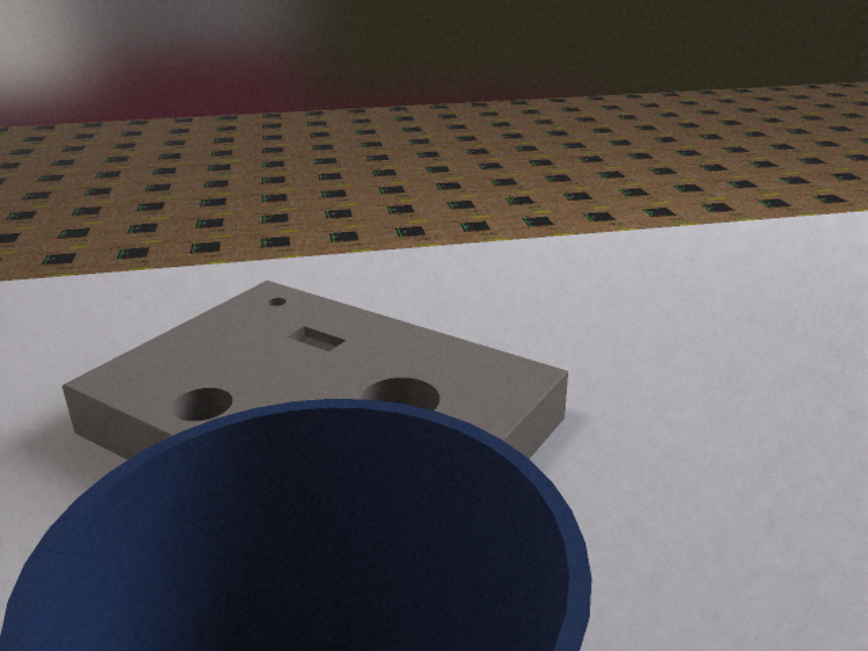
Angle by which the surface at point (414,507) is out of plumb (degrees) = 9
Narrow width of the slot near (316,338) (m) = 0.01
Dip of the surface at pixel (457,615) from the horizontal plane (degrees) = 81
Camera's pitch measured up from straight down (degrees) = 62
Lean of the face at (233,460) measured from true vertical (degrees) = 9
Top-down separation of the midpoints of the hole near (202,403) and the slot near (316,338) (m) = 0.05
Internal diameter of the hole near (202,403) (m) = 0.02
